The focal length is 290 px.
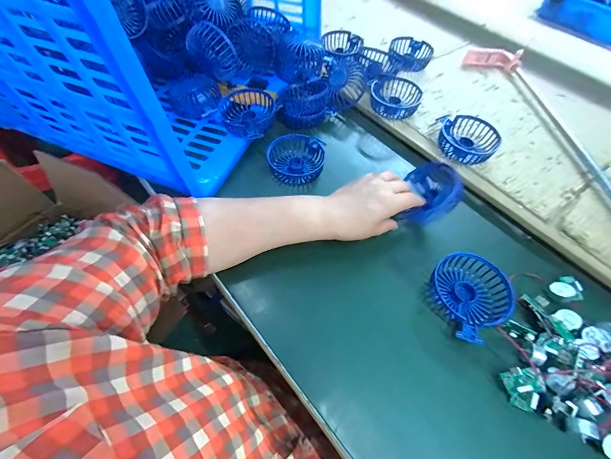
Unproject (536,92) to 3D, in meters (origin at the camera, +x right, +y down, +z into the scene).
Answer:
(0.472, -0.280, 0.595)

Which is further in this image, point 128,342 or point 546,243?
point 546,243

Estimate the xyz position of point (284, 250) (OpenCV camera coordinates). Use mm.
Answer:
(-27, 27, 368)

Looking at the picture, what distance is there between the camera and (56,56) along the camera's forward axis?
301mm

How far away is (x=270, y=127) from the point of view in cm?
49.5

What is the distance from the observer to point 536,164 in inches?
18.60

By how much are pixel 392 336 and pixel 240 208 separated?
24.1 centimetres

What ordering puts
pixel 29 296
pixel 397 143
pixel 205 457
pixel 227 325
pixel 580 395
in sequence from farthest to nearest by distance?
pixel 227 325 → pixel 397 143 → pixel 580 395 → pixel 205 457 → pixel 29 296

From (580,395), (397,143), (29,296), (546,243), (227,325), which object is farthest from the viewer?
(227,325)

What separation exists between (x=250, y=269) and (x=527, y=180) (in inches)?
17.37

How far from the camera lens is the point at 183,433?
0.226 meters

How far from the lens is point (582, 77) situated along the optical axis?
0.637 meters

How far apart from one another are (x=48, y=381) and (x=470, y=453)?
1.188ft

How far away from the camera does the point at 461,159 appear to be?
46.4cm

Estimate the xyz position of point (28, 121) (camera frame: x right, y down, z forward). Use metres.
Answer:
(-0.439, -0.171, 0.460)

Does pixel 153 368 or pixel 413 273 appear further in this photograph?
pixel 413 273

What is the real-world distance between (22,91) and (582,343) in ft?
2.465

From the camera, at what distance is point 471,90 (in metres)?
0.580

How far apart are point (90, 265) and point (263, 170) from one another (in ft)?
0.917

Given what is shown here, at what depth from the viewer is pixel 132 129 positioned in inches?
13.69

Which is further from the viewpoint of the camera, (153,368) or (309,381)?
(309,381)

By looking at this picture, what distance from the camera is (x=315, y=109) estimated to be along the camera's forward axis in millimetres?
512

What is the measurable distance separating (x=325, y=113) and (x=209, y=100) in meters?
0.203
